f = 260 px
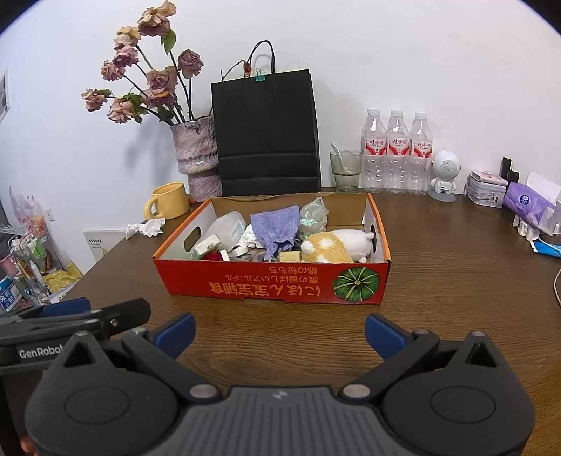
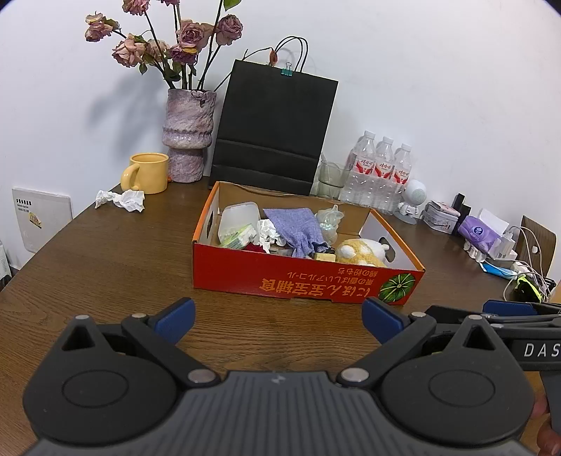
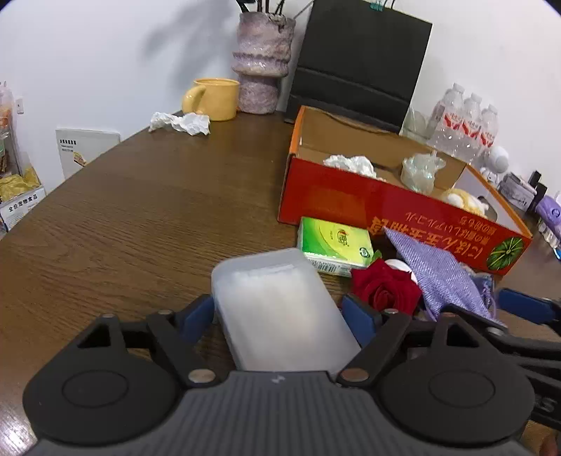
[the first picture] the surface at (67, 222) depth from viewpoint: 114.5 cm.
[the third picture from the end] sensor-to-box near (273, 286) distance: 34.1 cm.
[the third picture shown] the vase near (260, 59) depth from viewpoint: 46.2 cm.
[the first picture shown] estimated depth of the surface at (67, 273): 132.3 cm.
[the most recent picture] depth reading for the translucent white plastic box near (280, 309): 12.9 cm.
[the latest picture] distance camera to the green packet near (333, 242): 21.8 cm.
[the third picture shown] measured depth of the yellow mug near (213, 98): 44.4 cm.
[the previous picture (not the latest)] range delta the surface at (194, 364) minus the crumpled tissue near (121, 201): -39.4 cm.
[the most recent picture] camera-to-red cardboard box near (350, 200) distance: 22.9 cm.
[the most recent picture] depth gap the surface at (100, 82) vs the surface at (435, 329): 55.5 cm.
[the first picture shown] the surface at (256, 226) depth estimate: 47.1 cm.
